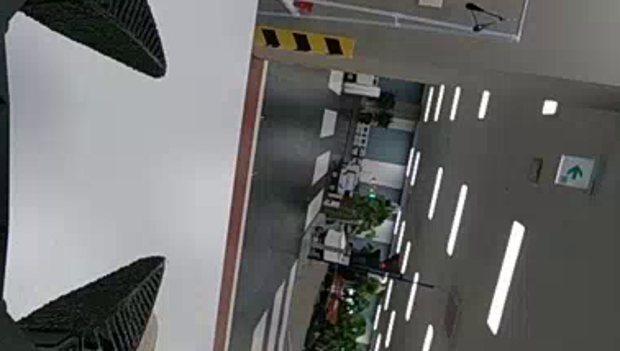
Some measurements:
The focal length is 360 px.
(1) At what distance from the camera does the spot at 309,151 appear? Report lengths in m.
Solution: ~5.86 meters.
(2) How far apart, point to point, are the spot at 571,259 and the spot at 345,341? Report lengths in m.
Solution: ~8.09 meters.
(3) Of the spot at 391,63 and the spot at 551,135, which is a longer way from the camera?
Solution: The spot at 551,135.
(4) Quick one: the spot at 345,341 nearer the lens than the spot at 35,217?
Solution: No.
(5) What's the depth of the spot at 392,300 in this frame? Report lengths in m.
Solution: ~10.63 meters.
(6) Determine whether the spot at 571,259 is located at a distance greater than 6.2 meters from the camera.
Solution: No.
